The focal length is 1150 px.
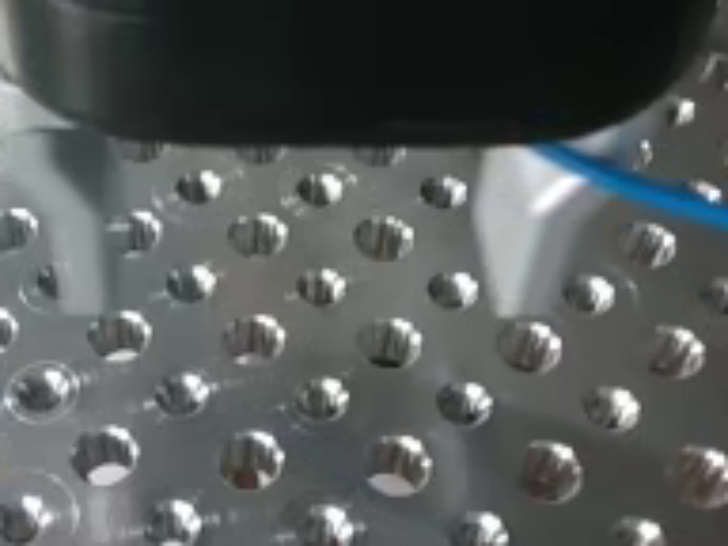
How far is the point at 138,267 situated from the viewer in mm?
178

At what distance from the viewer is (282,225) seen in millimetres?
185

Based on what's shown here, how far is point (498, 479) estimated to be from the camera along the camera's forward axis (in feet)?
0.528

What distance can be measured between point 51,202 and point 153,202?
0.017 metres

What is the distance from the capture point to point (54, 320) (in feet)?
0.560

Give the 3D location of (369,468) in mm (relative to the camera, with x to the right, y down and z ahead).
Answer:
(1, 27, 161)

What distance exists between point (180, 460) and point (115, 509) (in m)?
0.011

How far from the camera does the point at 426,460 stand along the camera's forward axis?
0.162 meters

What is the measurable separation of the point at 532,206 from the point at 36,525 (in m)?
0.092

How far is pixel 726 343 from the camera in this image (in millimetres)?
178

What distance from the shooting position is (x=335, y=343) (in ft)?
0.564

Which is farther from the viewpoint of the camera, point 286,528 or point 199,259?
point 199,259

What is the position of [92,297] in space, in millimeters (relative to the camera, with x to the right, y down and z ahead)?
(-42, 4, 174)

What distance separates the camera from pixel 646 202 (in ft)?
0.634

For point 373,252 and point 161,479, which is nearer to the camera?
point 161,479

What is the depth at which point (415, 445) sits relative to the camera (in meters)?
0.163

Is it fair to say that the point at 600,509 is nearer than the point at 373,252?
Yes

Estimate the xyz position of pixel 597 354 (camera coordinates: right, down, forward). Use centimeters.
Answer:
(3.4, 1.2, 17.5)

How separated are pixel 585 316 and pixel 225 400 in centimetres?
5.6

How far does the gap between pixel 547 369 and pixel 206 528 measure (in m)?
0.055

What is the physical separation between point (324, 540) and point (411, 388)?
26 millimetres
